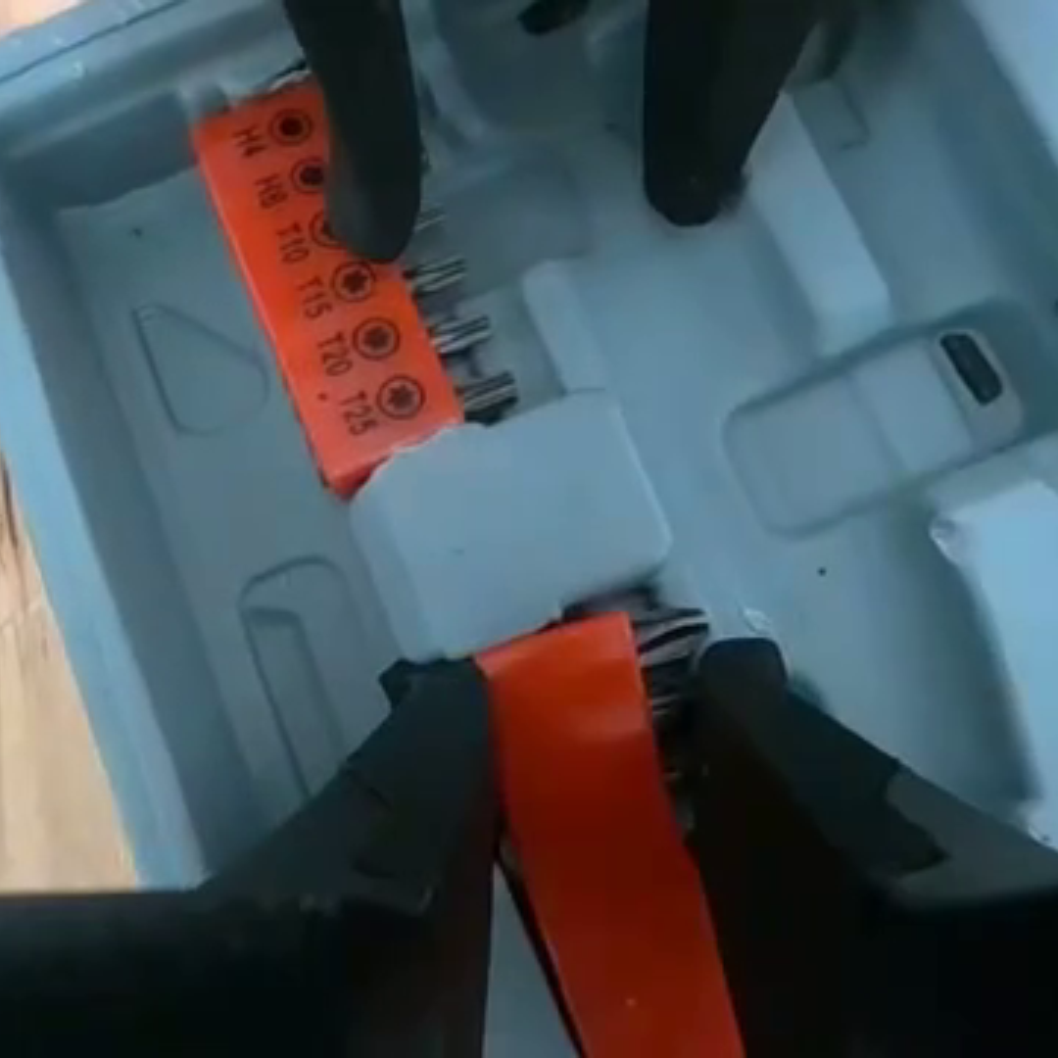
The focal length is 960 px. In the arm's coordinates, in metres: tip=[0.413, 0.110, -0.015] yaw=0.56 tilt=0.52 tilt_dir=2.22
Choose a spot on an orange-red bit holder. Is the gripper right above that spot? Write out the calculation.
Orange-red bit holder: at (612, 880)
Spot straight below the gripper: (597, 695)
Gap right in the picture: about -0.001 m
Gap up in the picture: about -0.016 m
Picture right, in the arm's axes = (cos(yaw), sin(yaw)) = (cos(0.56), sin(0.56)) = (0.847, 0.531)
Picture up, in the arm's axes = (-sin(yaw), cos(yaw)) = (-0.531, 0.847)
Move = gap right * picture right + gap up * picture up = -0.001 * (0.847, 0.531) + (-0.016) * (-0.531, 0.847) = (0.008, -0.014) m
Goal = tip + move = (0.413, 0.110) + (0.008, -0.014) = (0.421, 0.096) m
Distance to move = sqrt(0.008^2 + (-0.014)^2) = 0.016 m
Lined up (within 0.02 m)? 0.016 < 0.02, so yes
